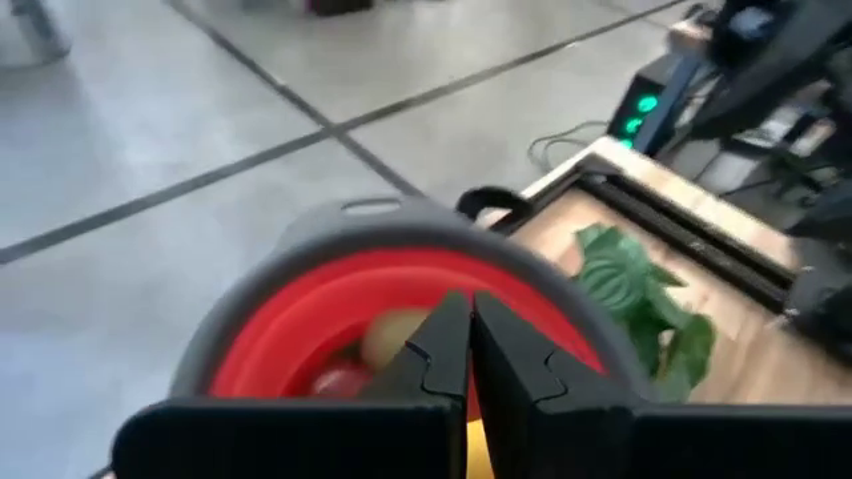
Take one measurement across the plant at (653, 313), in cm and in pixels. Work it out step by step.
Actual size ≈ 17.1 cm
Edges: (589, 226), (701, 378)
Size in pixels = √((701 − 589)² + (378 − 226)²) = 189 px
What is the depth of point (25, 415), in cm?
107.6
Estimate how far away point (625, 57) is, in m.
3.417
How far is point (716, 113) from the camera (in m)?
0.186
